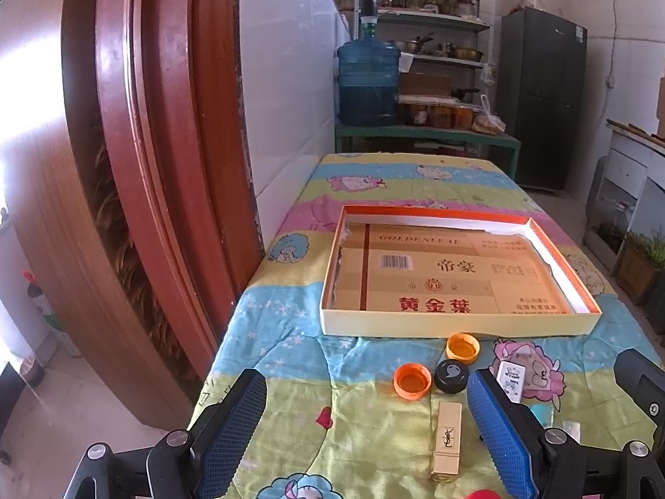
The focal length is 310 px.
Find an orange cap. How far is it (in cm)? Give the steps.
Location: (413, 379)
Endpoints: (393, 381), (431, 381)
Span in pixels = 431 - 393 = 38 px
Physical span ~ 3.2 cm
Distance = focal length * physical span / span in pixels = 310 * 3.2 / 38 = 26.1 cm
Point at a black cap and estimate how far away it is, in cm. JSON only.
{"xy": [452, 372], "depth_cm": 25.0}
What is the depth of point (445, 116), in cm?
118.9
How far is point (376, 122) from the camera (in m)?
1.183
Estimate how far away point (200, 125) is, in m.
0.234
